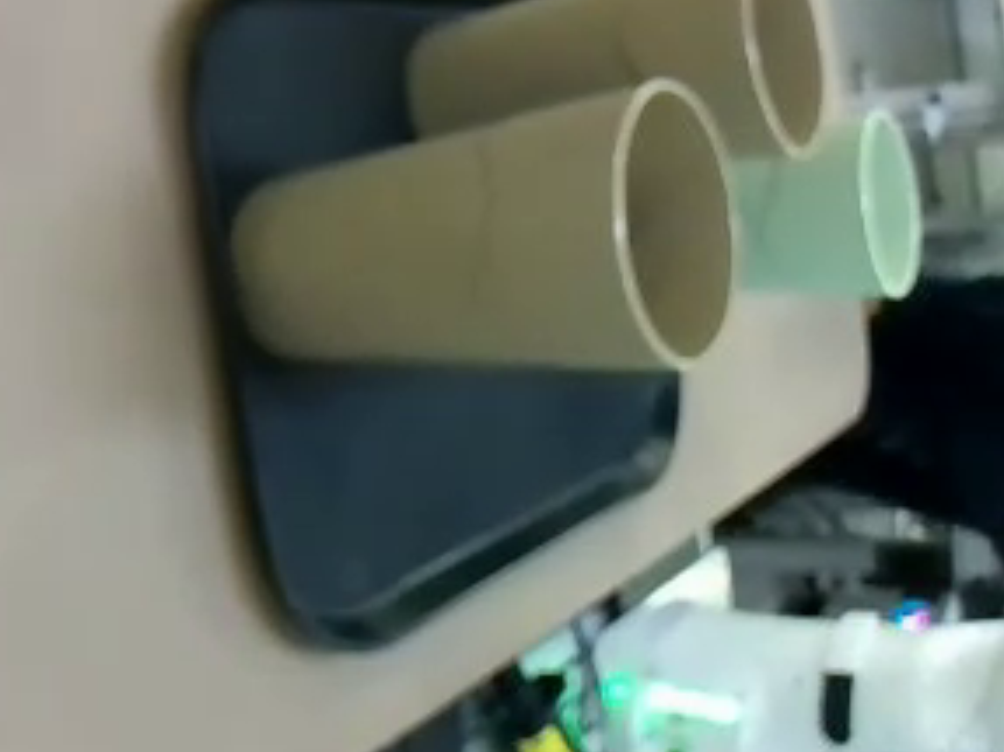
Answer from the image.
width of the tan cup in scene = 75 millimetres.
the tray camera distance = 512 millimetres.
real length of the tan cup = 171 millimetres.
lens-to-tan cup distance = 368 millimetres.
